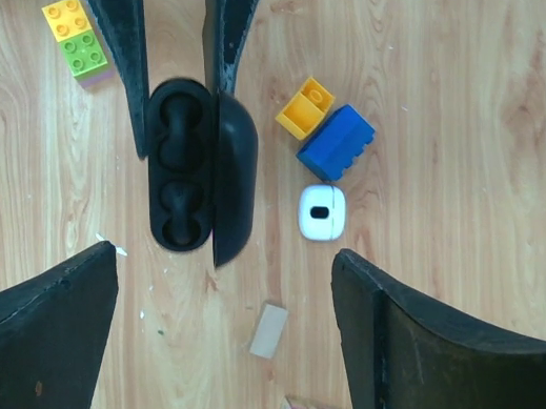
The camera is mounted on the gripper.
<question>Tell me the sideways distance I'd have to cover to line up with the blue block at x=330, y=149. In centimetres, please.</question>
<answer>right by 8.9 cm</answer>
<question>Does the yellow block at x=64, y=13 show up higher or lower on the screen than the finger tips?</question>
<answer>higher</answer>
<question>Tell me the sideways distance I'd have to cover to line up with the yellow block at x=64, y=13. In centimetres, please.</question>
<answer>left by 14.6 cm</answer>
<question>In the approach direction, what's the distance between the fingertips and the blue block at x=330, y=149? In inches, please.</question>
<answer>~8.9 in</answer>
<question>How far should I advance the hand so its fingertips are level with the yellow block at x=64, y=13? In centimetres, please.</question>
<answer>~28.4 cm</answer>
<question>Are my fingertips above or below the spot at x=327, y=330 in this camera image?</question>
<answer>above</answer>
